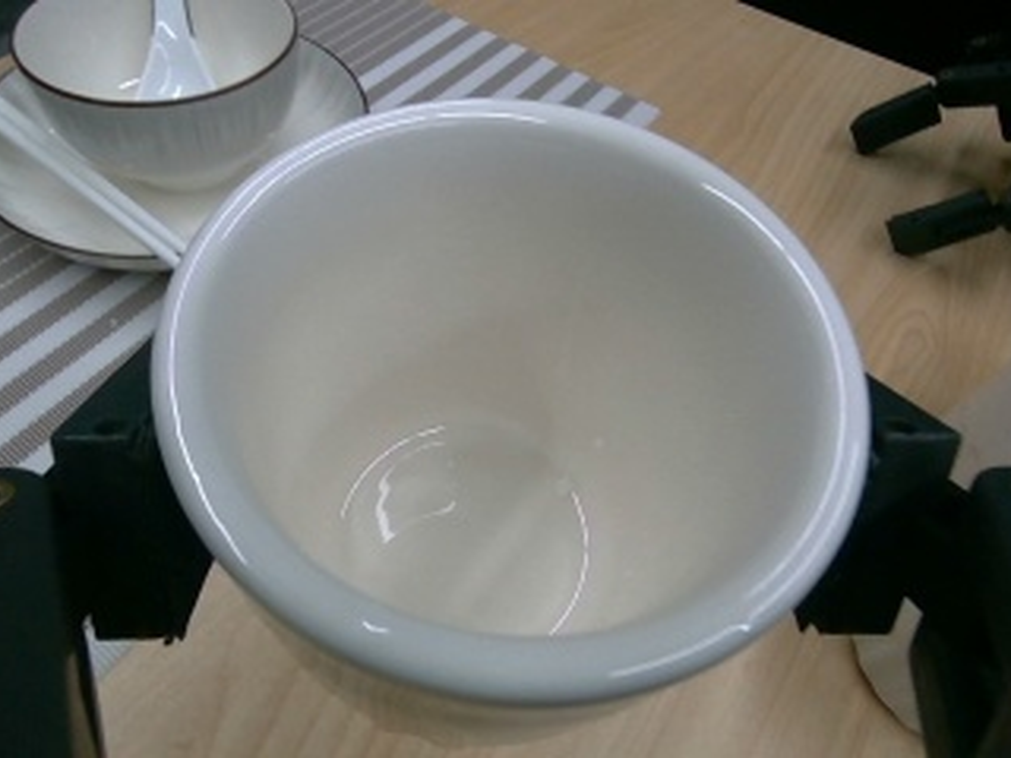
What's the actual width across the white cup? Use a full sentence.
The span of the white cup from edge to edge is 77 mm.
